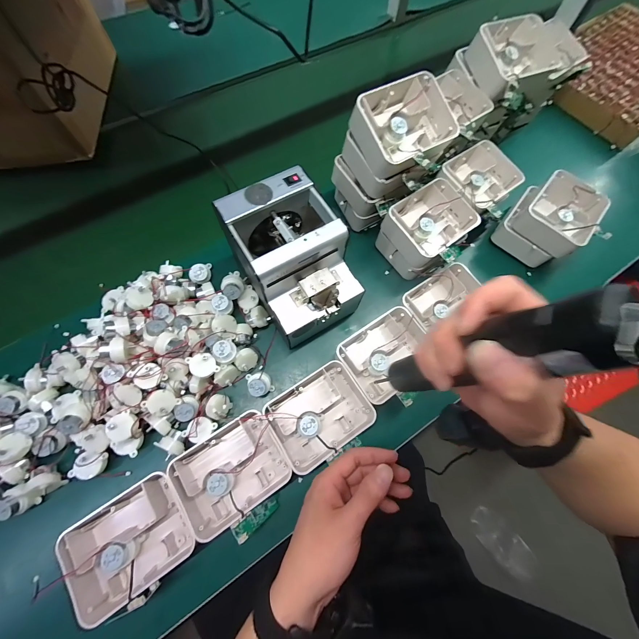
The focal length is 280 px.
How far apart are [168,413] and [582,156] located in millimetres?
924

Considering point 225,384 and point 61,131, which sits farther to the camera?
point 61,131

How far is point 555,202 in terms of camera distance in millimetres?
473

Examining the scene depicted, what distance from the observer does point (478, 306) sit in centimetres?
17.5

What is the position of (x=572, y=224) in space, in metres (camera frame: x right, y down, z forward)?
(0.424, -0.159, 0.462)

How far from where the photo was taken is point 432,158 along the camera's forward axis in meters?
0.419

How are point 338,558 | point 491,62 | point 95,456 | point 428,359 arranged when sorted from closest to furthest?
point 428,359
point 338,558
point 95,456
point 491,62

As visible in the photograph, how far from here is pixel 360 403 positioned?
40.3 cm

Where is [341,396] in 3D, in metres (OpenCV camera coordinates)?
(0.032, 0.113, 0.404)

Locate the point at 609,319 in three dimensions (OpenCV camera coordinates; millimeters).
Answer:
(120, 0, 115)

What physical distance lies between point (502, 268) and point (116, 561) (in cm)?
69.1

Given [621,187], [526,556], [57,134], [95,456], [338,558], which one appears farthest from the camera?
[526,556]

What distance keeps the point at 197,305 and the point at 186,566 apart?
0.333 m

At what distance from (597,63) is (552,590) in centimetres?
138.4

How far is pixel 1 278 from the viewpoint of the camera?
71.0cm

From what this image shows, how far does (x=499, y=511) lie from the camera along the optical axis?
3.078 feet

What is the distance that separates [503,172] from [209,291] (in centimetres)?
54.0

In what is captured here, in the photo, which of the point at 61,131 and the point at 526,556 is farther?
the point at 526,556

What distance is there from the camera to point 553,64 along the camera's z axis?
0.449 metres

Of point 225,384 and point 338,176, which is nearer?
point 225,384

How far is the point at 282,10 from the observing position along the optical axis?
765mm

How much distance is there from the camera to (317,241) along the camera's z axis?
12.94 inches

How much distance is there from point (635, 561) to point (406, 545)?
0.232m
